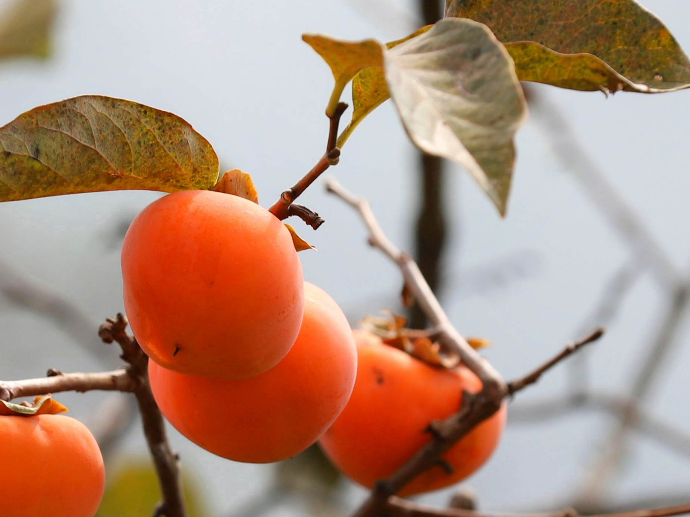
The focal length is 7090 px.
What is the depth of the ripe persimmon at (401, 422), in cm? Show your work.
Edge pixels: (349, 397), (494, 451)
True size ~ 4.7 cm
Size in the image = sqrt((494 - 349)**2 + (451 - 397)**2) = 155 px
Depth = focal length * true size / size in the image = 7090 * 4.7 / 155 = 215.0 cm
